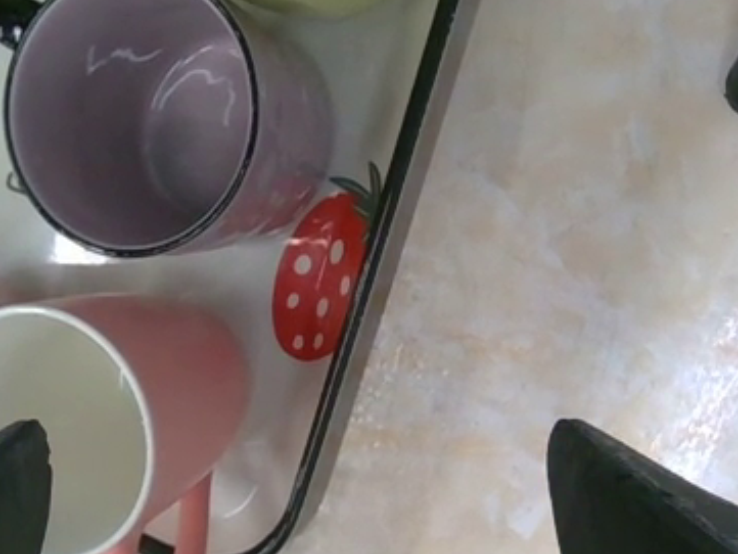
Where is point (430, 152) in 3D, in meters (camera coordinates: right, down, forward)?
(0.022, -0.046, 0.335)

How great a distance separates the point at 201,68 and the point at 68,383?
0.14 metres

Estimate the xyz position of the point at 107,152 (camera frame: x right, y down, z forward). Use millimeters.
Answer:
(-97, -46, 322)

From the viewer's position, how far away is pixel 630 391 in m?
0.32

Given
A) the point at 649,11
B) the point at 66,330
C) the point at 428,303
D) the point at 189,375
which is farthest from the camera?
the point at 428,303

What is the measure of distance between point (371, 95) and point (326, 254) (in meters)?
0.06

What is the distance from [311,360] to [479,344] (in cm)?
6.6

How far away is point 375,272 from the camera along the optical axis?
0.33 m

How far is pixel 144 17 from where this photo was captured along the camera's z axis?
0.982 feet

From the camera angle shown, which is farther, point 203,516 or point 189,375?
point 203,516

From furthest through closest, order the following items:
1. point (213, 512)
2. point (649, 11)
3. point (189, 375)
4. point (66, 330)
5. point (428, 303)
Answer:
point (213, 512)
point (428, 303)
point (649, 11)
point (189, 375)
point (66, 330)

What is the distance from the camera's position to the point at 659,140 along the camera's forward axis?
0.31 m

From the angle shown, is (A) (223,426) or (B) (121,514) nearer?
(B) (121,514)

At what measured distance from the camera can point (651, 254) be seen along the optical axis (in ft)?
1.04

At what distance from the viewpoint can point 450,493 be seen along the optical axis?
34.1cm

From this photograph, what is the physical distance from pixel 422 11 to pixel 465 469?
17.2 centimetres

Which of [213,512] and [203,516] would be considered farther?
[213,512]

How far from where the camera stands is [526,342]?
330 mm

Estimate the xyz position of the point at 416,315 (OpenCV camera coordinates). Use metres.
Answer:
(0.017, 0.015, 0.341)

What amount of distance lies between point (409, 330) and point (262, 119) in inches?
4.52

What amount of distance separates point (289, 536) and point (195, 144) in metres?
0.16

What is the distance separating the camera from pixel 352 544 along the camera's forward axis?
1.157 ft

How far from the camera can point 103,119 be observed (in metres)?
0.32
